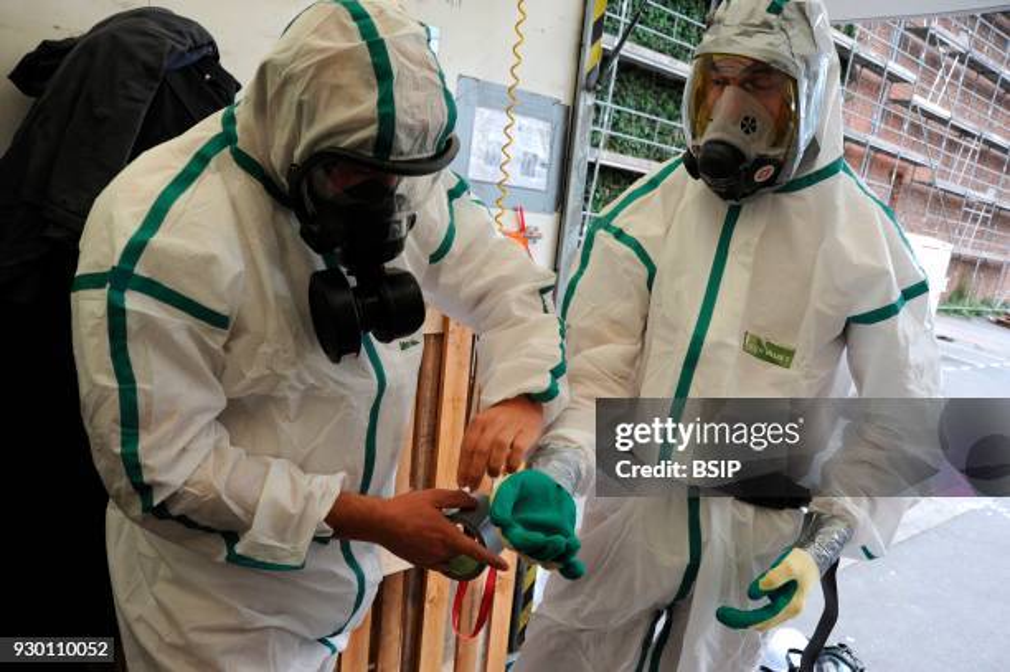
between the green glove seen at column 538, row 520 and the yellow glove seen at column 778, row 593 which is further from camera
Reply in plain English.
Answer: The yellow glove, I'd say.
Grasp planning: width of the green glove seen at column 538, row 520? Reply in plain English.
Answer: Just about 9.1 centimetres.
